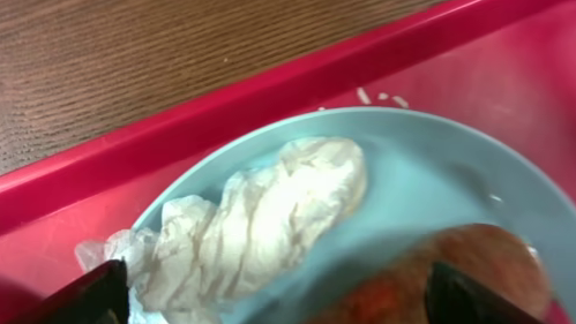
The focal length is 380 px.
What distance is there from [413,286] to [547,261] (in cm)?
6.7

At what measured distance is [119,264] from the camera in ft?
0.300

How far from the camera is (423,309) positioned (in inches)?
4.36

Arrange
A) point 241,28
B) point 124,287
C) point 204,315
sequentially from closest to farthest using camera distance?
point 124,287, point 204,315, point 241,28

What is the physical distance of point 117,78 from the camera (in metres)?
0.131

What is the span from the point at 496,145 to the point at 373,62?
0.054m

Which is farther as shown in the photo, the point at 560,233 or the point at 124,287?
the point at 560,233

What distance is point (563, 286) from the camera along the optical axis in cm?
14.3

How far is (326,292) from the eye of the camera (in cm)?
13.7

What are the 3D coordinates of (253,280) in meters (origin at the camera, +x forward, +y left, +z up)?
(0.114, 0.010, -0.036)

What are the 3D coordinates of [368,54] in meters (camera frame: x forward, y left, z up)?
(0.129, -0.028, 0.037)

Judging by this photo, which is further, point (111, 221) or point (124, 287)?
point (111, 221)

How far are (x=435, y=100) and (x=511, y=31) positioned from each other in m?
0.045

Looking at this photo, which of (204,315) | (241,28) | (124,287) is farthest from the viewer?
(241,28)

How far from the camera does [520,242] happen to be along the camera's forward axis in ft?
0.398

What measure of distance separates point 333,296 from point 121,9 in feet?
0.423

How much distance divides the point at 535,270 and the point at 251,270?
88 millimetres

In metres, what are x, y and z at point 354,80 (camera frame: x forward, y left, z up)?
(0.137, -0.025, 0.030)

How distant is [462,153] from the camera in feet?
0.454

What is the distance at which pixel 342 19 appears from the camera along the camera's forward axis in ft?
0.470

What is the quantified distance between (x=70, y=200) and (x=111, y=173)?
0.017 m

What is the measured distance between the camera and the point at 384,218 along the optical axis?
5.56 inches
